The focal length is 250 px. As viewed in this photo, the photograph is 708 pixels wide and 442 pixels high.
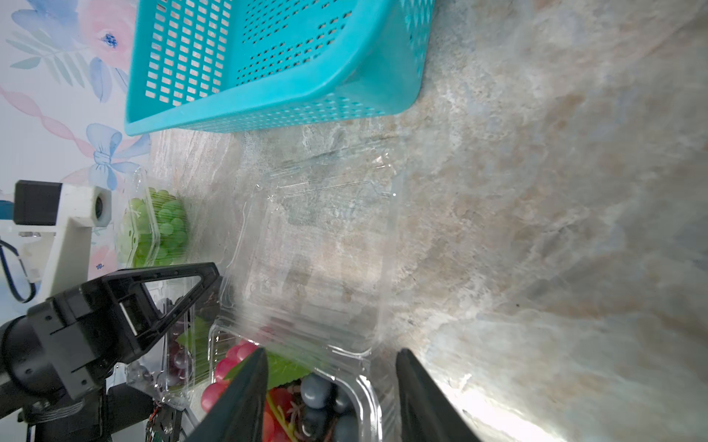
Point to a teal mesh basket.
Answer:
(268, 98)

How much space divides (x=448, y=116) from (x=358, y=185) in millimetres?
83

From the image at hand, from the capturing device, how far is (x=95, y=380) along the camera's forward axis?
0.177m

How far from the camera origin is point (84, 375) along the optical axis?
174mm

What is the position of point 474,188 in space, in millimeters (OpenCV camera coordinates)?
(87, -19, 159)

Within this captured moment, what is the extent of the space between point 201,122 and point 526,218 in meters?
0.218

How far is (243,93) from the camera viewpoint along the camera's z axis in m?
0.133

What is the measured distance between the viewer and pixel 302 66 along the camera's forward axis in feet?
0.339

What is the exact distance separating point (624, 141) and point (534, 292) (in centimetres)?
8.1

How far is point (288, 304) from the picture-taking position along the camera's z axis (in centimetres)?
26.0

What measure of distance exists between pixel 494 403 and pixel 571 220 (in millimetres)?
106

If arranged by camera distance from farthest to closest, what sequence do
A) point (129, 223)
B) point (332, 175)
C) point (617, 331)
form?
point (129, 223) > point (332, 175) > point (617, 331)

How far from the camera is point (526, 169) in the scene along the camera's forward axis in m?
0.144

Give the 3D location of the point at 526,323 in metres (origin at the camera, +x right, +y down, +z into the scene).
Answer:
(0.105, 0.054, 0.140)

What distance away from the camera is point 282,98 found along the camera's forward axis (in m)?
0.109

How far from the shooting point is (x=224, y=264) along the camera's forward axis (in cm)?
34.4

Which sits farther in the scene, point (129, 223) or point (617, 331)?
point (129, 223)

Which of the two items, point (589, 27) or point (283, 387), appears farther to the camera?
point (283, 387)
